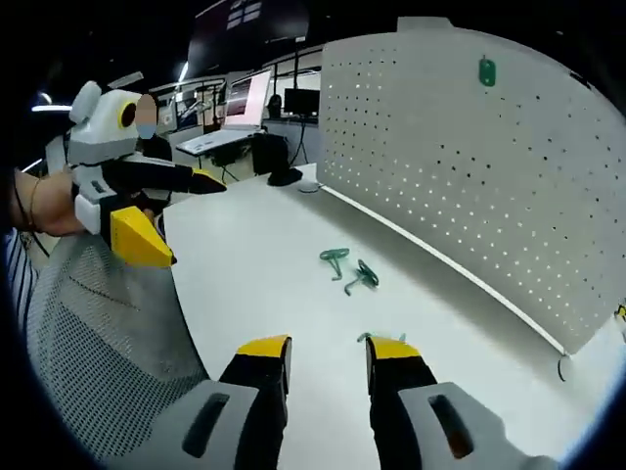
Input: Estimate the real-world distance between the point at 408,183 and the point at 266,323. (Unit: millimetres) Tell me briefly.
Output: Between the point at 408,183 and the point at 266,323, the distance is 302 mm.
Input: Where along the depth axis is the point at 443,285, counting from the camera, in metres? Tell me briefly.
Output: The range from the camera to the point at 443,285 is 0.273 m.
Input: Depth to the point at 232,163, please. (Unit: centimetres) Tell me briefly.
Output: In this image, the depth of the point at 232,163 is roughly 304.0 cm.
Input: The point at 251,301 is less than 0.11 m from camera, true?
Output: no
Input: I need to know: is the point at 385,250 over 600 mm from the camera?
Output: no
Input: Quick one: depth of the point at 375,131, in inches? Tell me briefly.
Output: Along the camera's viewing axis, the point at 375,131 is 13.0 in out.
